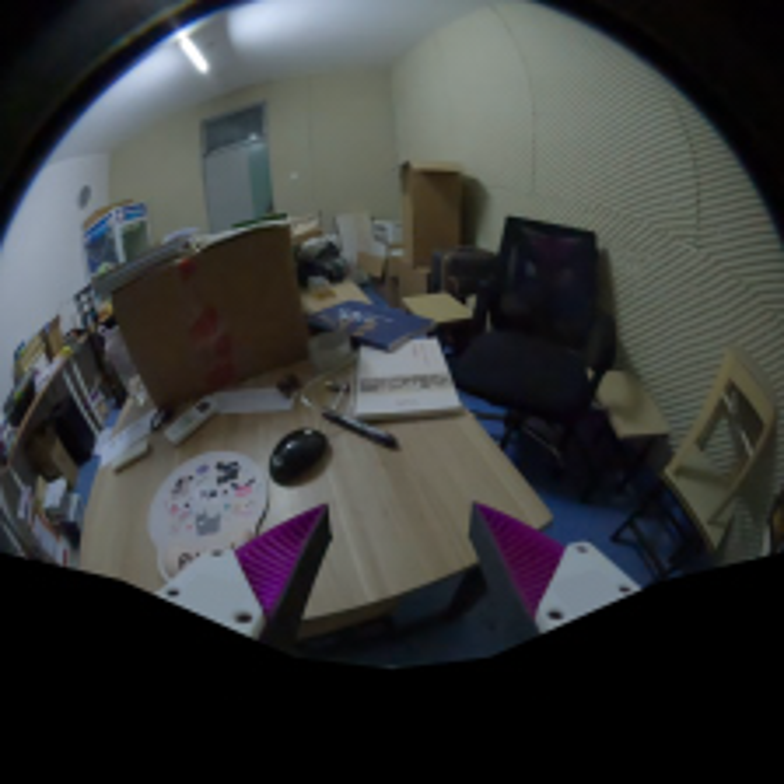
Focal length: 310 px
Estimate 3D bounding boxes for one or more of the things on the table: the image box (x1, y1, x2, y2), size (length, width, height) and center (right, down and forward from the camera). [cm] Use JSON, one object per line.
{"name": "black computer mouse", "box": [270, 427, 329, 483], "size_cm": [9.6, 5.7, 3.1], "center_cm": [-14.3, 9.4, 43.5]}

